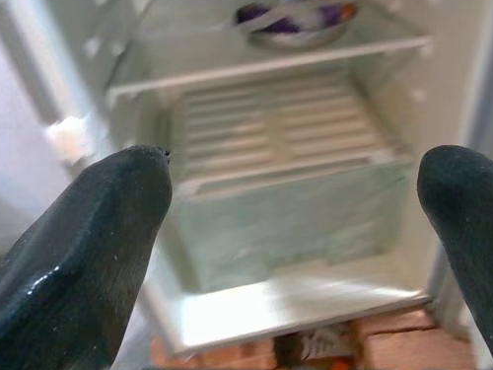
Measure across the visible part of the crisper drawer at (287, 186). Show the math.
Actual size: about 32.6 cm
Edges: (268, 82), (301, 263)
Size in the image = sqrt((301 - 268)^2 + (263 - 82)^2) = 184 px
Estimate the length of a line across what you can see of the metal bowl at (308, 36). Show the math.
Actual size: about 11.0 cm
Edges: (253, 43), (343, 33)
Size in the image = sqrt((343 - 253)^2 + (43 - 33)^2) = 91 px
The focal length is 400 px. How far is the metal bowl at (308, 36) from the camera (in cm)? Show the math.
Distance from the camera = focal length * actual size / size in the image = 400 * 11.0 / 91 = 48.4 cm
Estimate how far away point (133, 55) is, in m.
0.511
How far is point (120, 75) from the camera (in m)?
0.475
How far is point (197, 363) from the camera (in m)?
0.692
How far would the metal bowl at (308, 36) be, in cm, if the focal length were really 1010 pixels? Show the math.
Distance from the camera = focal length * actual size / size in the image = 1010 * 11.0 / 91 = 122.1 cm
